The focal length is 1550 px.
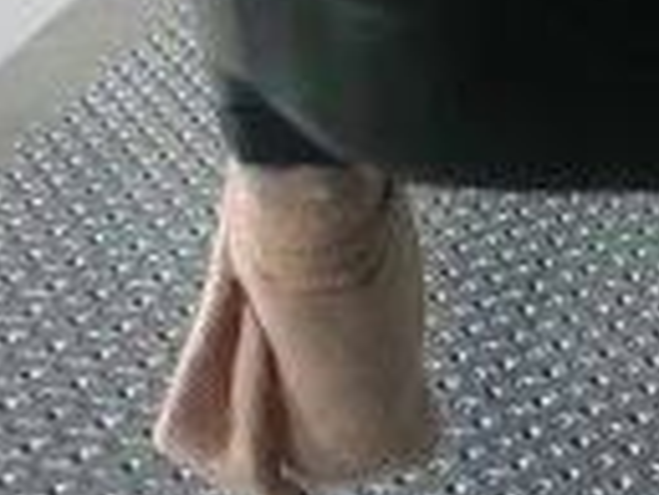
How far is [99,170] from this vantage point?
30.43 inches

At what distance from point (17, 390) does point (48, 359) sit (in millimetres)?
22

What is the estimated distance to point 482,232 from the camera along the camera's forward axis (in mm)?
725

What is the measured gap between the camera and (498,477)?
57.6 centimetres

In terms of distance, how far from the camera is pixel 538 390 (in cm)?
62.2

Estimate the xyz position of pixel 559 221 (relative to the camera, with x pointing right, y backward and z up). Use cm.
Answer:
(10.8, -72.9, 1.3)

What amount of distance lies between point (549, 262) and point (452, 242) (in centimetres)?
4.7

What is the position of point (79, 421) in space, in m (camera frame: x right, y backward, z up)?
(-0.095, -0.612, -0.067)

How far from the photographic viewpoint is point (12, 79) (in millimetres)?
857

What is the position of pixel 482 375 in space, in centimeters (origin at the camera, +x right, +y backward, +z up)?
(6.2, -63.1, -5.2)

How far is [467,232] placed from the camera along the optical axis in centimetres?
72.5

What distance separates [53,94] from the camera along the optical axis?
84.2 centimetres

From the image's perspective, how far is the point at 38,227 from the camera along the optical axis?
2.402 feet

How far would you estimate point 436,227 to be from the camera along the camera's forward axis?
72.9 centimetres
